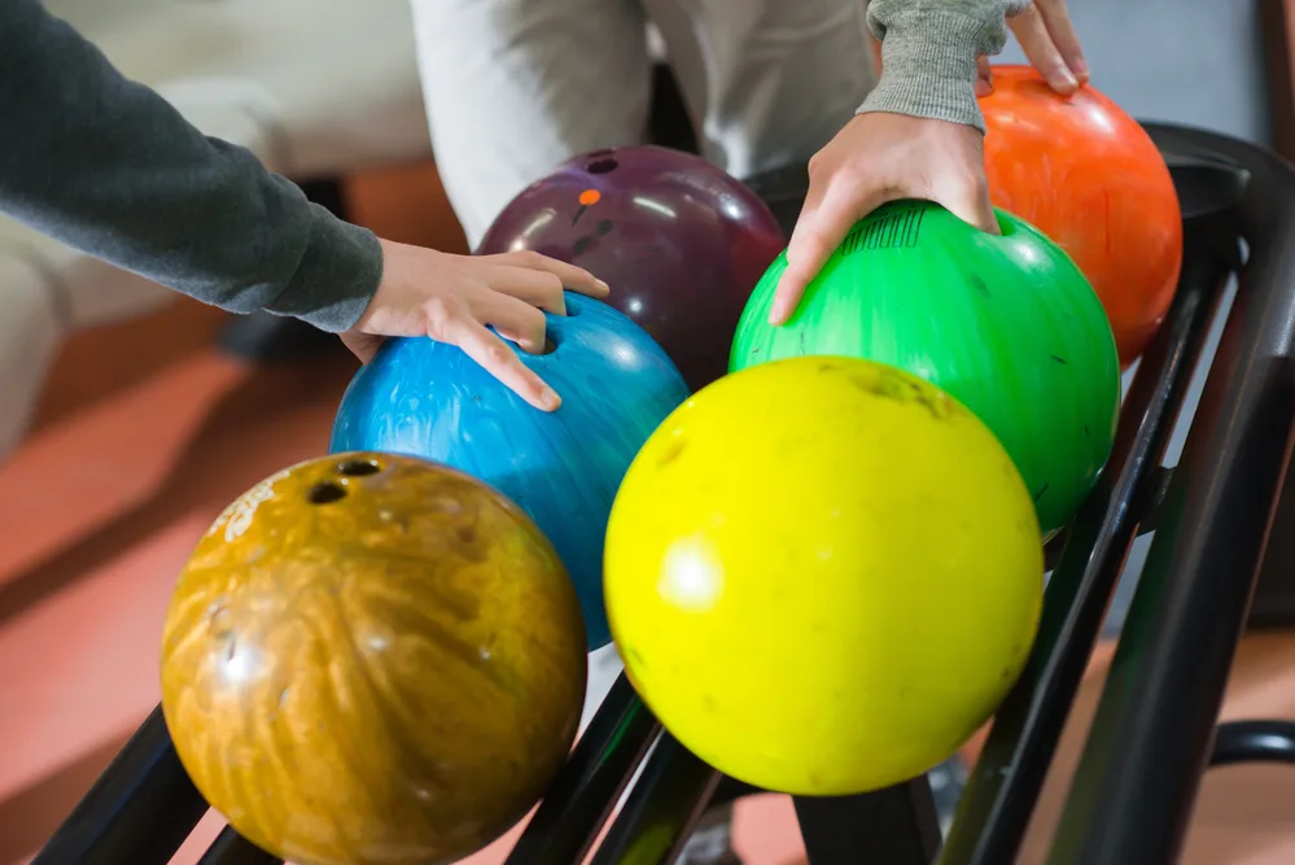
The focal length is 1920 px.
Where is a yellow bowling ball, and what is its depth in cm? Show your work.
Pixel: (822, 575)
Edge pixels: (670, 415), (974, 730)
Span in pixels = sqrt((974 - 670)**2 + (730 - 415)**2) = 438 px
True span ~ 22.0 cm
Distance = focal length * true span / span in pixels = 1920 * 22.0 / 438 = 96.4 cm
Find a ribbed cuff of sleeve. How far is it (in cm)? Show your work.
Pixel: (931, 68)
Edge pixels: (901, 113), (965, 14)
Span in pixels = sqrt((965 - 901)**2 + (113 - 14)**2) = 118 px
True span ~ 7.6 cm
Distance = focal length * true span / span in pixels = 1920 * 7.6 / 118 = 123.7 cm
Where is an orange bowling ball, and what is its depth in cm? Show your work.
Pixel: (1089, 193)
Edge pixels: (1003, 66), (1164, 313)
Span in pixels = sqrt((1164 - 1003)**2 + (313 - 66)**2) = 295 px
True span ~ 19.7 cm
Distance = focal length * true span / span in pixels = 1920 * 19.7 / 295 = 128.2 cm
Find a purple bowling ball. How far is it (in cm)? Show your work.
Pixel: (653, 244)
Edge pixels: (532, 184), (749, 291)
Span in pixels = sqrt((749 - 532)**2 + (291 - 184)**2) = 242 px
True span ~ 16.6 cm
Distance = focal length * true span / span in pixels = 1920 * 16.6 / 242 = 131.7 cm
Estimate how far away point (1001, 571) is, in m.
0.970
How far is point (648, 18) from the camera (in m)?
1.695
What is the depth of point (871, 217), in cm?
117.5
